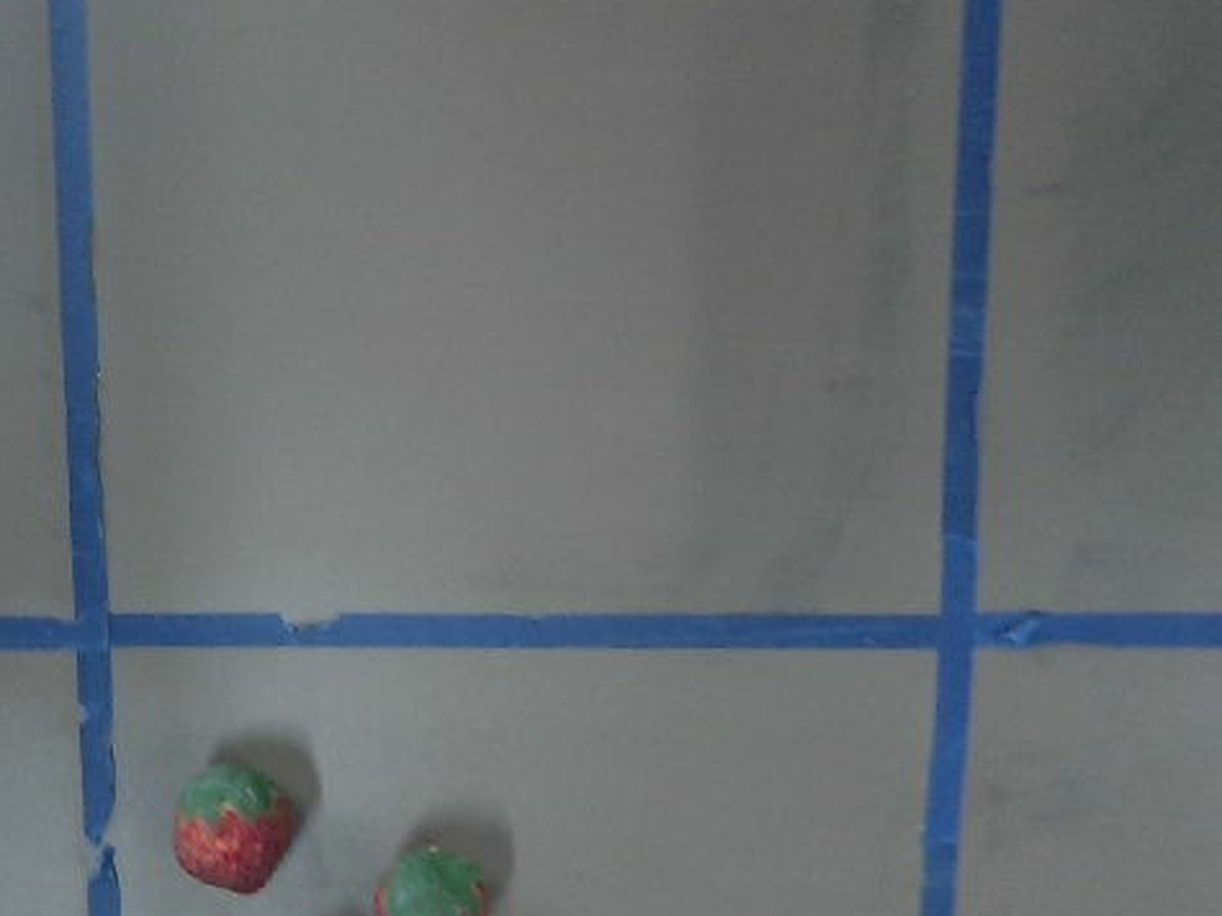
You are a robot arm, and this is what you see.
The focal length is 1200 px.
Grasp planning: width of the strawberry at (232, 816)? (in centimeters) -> 3.3 cm.
